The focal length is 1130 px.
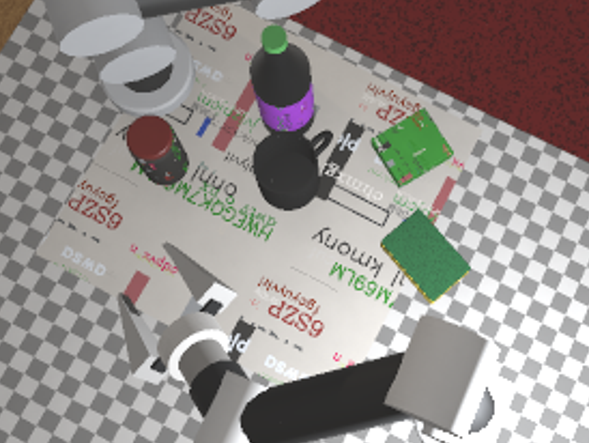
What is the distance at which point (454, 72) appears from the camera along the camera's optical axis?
246.5cm

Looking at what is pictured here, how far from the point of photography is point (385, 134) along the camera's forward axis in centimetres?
155.2

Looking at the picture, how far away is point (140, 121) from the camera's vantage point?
1.450m

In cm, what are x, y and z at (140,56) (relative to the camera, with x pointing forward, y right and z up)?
(140.4, -18.9, 20.3)

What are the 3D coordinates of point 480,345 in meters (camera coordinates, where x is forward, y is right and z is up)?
(1.062, 0.174, -0.115)

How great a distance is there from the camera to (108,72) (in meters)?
1.412

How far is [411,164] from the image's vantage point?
5.058 ft

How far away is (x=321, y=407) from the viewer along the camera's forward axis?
1148 millimetres

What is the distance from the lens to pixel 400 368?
108.7cm

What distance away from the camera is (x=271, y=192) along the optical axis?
1.475m

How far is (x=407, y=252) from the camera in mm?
1509

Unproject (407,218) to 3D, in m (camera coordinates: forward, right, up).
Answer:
(1.519, 0.151, 0.004)
